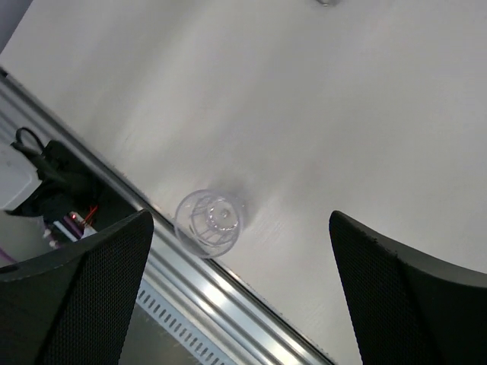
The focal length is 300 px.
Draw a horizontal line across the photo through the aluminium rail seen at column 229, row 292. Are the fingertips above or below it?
Above
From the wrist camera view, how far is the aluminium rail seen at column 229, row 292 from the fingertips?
Roughly 33.1 cm
